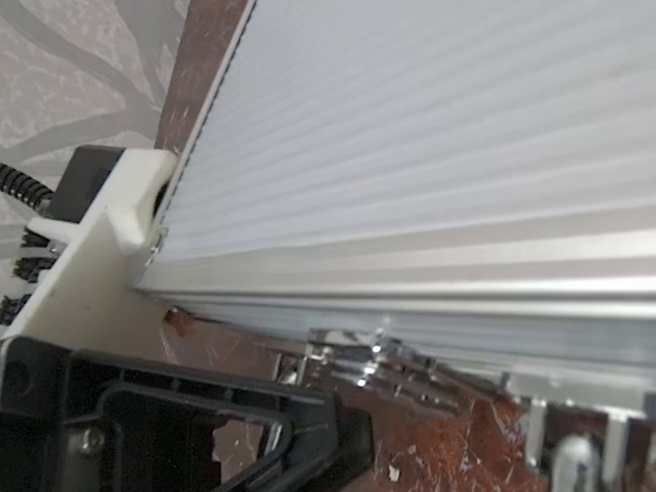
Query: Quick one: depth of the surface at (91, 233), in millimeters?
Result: It's 201 mm away.
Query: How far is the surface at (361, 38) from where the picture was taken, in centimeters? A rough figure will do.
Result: Roughly 14 cm.
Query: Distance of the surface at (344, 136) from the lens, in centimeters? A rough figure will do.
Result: I'd say 12 cm.
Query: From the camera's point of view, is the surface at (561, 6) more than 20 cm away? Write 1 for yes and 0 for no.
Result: 0
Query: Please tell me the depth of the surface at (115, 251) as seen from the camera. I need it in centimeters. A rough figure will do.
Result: The surface at (115, 251) sits about 21 cm away.
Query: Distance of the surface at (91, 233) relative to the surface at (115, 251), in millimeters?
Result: About 9 mm, straight-line.
